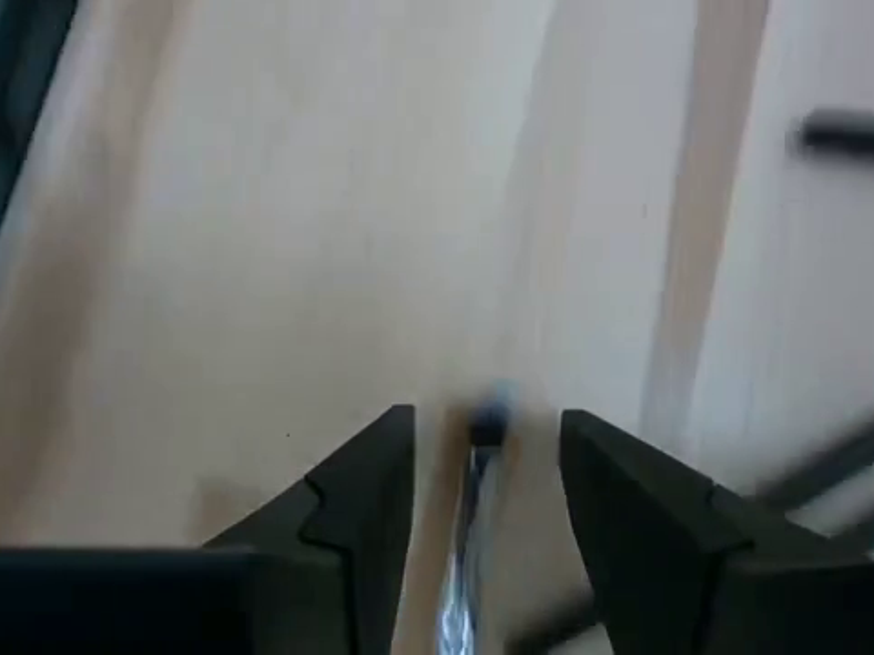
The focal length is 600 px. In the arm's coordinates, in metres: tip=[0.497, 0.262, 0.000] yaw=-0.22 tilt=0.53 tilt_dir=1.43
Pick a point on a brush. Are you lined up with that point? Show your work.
Brush: at (470, 535)
Where the gripper would land: (490, 430)
Gap right in the image ~ -0.004 m
Gap up in the image ~ -0.019 m
Image right, in the arm's axes = (cos(yaw), sin(yaw)) = (cos(-0.22), sin(-0.22)) = (0.976, -0.218)
Image up, in the arm's axes = (-sin(yaw), cos(yaw)) = (0.218, 0.976)
Move = gap right * image right + gap up * image up = -0.004 * (0.976, -0.218) + (-0.019) * (0.218, 0.976) = (-0.008, -0.018) m
Target = tip + move = (0.497, 0.262) + (-0.008, -0.018) = (0.489, 0.244) m
Length of the move = sqrt((-0.008)**2 + (-0.018)**2) = 0.01970 m
Lined up (within 0.02 m)? 0.01970 < 0.02, so yes
